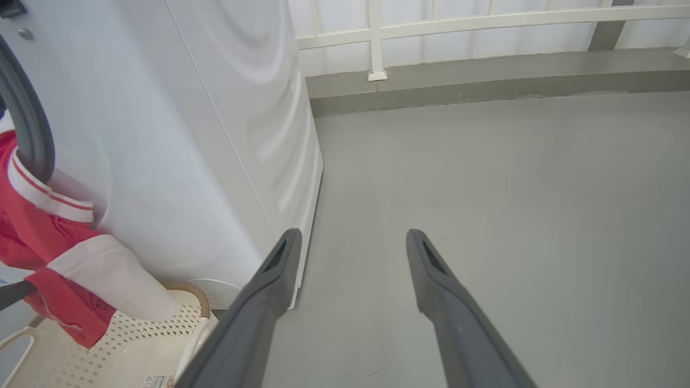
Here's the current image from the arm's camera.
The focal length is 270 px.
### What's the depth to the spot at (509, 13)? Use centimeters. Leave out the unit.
87.2

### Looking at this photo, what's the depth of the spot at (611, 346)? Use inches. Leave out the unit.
13.5

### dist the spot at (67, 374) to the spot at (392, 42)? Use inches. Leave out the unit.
48.2

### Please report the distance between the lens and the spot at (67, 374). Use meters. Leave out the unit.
0.374

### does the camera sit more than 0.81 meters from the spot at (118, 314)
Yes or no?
No

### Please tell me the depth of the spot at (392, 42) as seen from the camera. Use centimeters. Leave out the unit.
100.1

